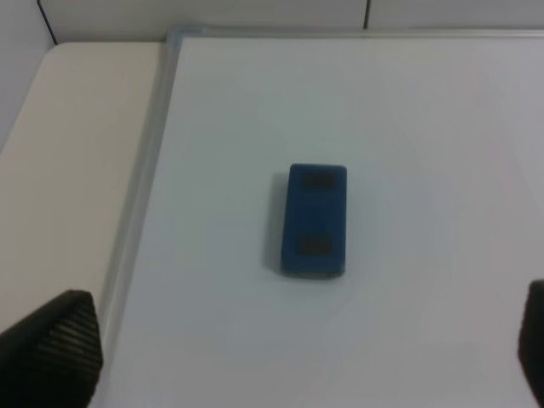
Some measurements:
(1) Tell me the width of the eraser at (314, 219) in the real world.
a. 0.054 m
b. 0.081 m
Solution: a
